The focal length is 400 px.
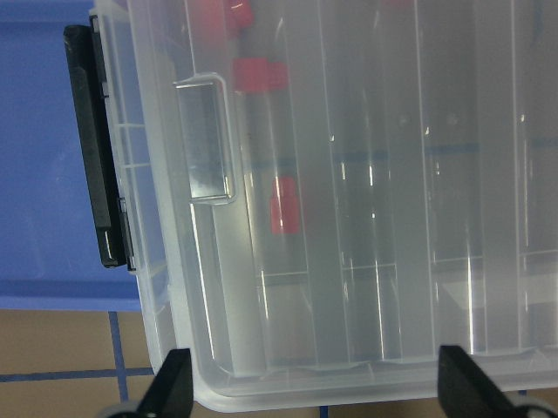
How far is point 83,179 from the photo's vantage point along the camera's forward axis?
0.444 metres

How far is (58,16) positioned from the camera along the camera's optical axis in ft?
1.359

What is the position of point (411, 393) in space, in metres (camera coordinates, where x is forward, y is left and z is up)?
(0.271, -0.087, -0.123)

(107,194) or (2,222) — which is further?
(2,222)

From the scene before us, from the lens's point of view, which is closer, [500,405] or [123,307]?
[500,405]

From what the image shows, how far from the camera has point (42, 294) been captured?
0.453 m

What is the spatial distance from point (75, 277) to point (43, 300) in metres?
0.040

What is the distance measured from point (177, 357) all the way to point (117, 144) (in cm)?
18.3

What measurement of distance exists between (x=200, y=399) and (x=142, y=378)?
0.819 feet

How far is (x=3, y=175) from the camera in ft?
1.461

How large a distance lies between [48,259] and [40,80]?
0.645 ft

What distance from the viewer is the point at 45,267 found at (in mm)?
462

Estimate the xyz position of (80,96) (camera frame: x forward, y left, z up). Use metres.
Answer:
(0.290, 0.144, 0.082)

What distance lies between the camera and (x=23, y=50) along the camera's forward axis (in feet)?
1.391

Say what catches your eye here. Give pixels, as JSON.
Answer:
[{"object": "red block", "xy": [287, 205]}]

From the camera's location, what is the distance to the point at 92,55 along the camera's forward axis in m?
0.284

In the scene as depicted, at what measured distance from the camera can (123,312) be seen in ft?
1.543
